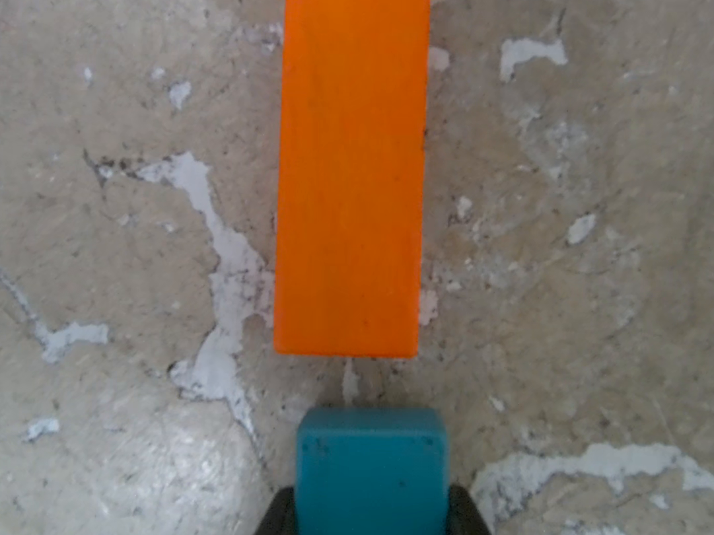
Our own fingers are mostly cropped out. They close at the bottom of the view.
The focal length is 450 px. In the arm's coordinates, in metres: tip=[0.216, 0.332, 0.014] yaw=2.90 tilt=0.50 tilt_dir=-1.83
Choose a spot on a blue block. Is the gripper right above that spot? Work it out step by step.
Blue block: at (372, 460)
Where the gripper would land: (369, 513)
Offset right in the image ≈ 0.000 m
Offset up in the image ≈ 0.016 m
Image right, in the arm's axes = (cos(yaw), sin(yaw)) = (cos(2.90), sin(2.90)) = (-0.971, 0.239)
Image up, in the arm's axes = (-sin(yaw), cos(yaw)) = (-0.239, -0.971)
Move = offset right × image right + offset up × image up = 0.000 × (-0.971, 0.239) + 0.016 × (-0.239, -0.971) = (-0.004, -0.016) m
Goal = tip + move = (0.216, 0.332) + (-0.004, -0.016) = (0.212, 0.316) m
Distance to move = √((-0.004)² + (-0.016)²) = 0.016 m
Lined up (within 0.02 m)? 0.016 < 0.02, so yes
